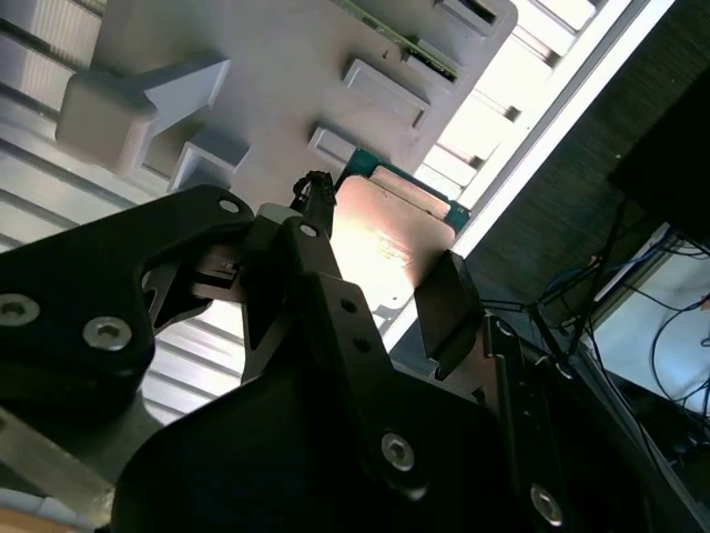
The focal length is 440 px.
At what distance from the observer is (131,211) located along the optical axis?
0.298 feet

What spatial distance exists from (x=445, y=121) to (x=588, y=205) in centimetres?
110.6

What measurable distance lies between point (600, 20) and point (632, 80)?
986 millimetres

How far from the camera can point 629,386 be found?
1.490 meters

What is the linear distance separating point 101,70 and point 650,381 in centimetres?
164.8

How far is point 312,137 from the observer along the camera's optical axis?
29.9 centimetres

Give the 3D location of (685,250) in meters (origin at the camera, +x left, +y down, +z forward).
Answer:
(-0.857, -0.033, 1.123)

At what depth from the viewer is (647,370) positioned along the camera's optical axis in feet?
4.474

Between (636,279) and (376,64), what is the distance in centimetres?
119.1

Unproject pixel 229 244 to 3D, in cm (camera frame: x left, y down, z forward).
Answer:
(2.9, -0.4, 10.4)

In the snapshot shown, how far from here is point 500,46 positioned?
0.887 feet

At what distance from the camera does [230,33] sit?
268mm

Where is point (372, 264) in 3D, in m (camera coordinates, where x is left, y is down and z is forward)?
(-0.007, 0.001, 0.156)

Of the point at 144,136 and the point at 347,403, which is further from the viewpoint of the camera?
the point at 144,136

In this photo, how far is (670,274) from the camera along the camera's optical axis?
1174 mm

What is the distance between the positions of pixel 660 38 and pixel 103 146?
1.259 m

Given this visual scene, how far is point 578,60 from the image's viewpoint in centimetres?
28.1

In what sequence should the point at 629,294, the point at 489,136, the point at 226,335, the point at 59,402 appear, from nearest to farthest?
the point at 59,402 < the point at 489,136 < the point at 226,335 < the point at 629,294

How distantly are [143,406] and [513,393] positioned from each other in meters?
0.071

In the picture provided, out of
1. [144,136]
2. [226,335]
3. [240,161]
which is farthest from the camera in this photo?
[226,335]

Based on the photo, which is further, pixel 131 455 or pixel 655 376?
pixel 655 376

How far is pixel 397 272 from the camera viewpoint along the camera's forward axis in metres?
0.158

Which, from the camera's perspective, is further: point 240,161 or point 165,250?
point 240,161
